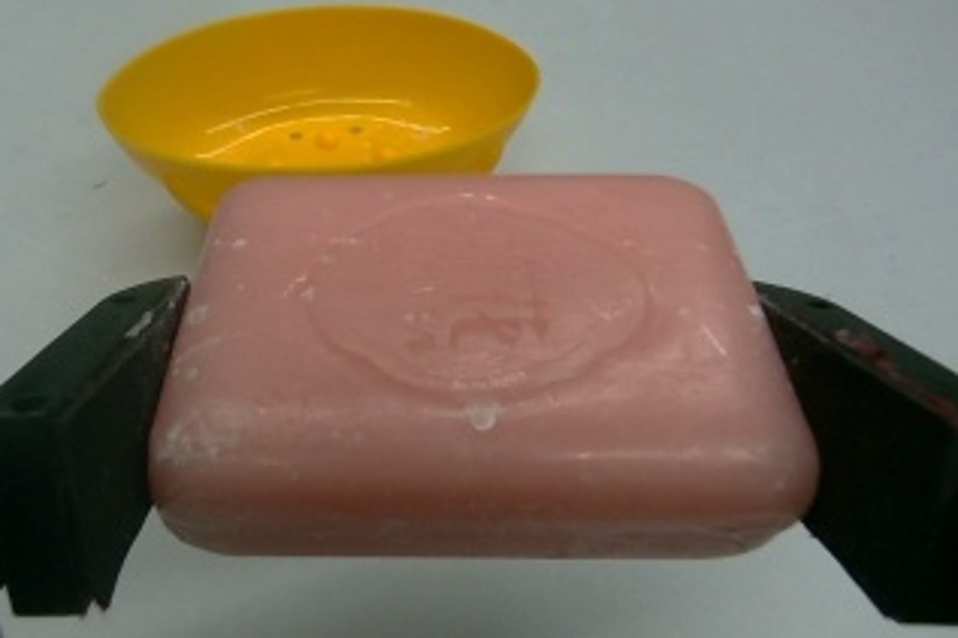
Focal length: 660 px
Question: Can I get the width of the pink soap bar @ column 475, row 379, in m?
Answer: That'd be about 0.049 m.

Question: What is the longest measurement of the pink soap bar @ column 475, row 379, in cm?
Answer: About 7.2 cm, I think.

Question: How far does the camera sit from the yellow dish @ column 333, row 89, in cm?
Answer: 22.4 cm, roughly.

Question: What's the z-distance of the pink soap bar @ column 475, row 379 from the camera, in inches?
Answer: Roughly 2.9 in.

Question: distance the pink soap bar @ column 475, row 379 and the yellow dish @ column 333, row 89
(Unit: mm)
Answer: About 170 mm, straight-line.

